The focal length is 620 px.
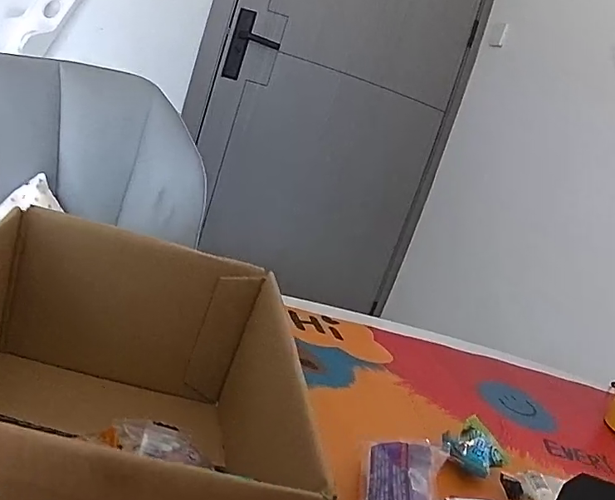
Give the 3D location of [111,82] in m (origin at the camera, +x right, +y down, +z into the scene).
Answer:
(-0.316, -0.293, 0.985)

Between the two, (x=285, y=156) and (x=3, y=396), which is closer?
(x=3, y=396)

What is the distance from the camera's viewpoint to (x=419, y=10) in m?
1.984

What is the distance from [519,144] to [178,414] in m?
1.577

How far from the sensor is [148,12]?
1.797 m

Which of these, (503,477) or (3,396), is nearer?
(3,396)

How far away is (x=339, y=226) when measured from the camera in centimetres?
217.6

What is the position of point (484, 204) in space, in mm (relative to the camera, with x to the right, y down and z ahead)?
(534, -151, 1822)

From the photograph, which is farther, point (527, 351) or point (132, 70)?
point (132, 70)

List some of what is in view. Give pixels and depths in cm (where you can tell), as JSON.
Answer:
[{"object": "bright cartoon-print mat", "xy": [418, 371], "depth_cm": 57.8}, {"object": "open corrugated cardboard box", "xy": [93, 404], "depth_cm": 33.4}, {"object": "clear snack packet", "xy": [147, 443]}]

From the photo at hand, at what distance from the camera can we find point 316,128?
80.46 inches

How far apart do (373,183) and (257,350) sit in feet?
6.132

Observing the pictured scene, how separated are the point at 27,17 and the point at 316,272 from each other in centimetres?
129.6

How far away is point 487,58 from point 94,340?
6.326 feet

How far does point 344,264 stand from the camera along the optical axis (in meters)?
2.231

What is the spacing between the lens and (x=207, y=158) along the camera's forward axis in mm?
1992

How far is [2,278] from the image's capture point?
0.315 m

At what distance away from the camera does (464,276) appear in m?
1.835
